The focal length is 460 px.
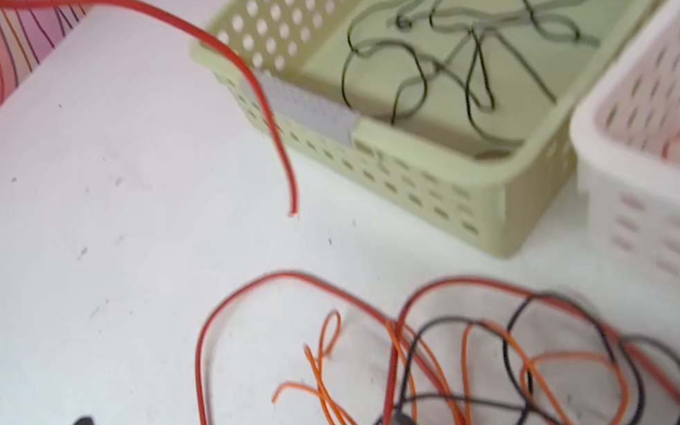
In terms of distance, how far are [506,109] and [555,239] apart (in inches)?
3.09

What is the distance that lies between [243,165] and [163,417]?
0.162 metres

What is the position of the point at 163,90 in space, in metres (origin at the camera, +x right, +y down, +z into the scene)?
(-0.170, -0.109, 0.412)

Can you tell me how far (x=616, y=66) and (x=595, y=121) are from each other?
2.1cm

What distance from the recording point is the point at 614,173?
0.542 ft

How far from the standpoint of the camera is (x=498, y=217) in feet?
0.681

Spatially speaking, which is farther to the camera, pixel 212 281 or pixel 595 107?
pixel 212 281

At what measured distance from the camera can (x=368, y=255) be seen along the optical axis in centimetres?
26.9

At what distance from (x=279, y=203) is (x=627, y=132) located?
17.8 cm

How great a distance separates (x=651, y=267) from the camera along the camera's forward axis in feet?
0.701

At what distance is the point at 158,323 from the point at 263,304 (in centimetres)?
7.3

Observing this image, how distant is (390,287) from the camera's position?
0.840 ft

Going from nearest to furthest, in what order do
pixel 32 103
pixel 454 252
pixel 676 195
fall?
pixel 676 195 < pixel 454 252 < pixel 32 103

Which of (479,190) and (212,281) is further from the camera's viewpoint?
(212,281)

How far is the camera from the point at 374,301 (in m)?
0.255

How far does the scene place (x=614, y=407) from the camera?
211 millimetres

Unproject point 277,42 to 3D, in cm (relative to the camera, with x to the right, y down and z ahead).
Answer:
(-4.8, -11.7, 32.9)

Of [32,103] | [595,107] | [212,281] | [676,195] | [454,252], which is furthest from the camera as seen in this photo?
[32,103]

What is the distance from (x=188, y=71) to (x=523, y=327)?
33.4 centimetres

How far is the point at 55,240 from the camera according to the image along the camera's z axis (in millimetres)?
350

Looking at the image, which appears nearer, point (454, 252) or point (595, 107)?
point (595, 107)

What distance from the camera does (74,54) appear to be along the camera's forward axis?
51.2cm

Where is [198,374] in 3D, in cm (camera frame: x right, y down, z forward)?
(-8.1, 8.5, 25.4)
